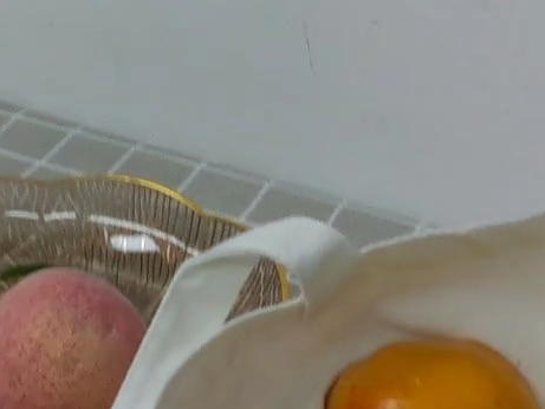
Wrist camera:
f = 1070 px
### What's the camera depth reading for the surface at 380,274? Tell me briefly.
Somewhere near 15.7 in.

### How distant is the surface at 473,37 from the surface at 380,274? Tell me briefly.
Roughly 7.1 in in a straight line.

### How much is the distance from the surface at 291,254 to the surface at 387,318? Tell me briefly.
Around 2.5 in.

### farther from camera: the surface at 473,37 or the surface at 226,251? Tell me briefly.
The surface at 473,37.

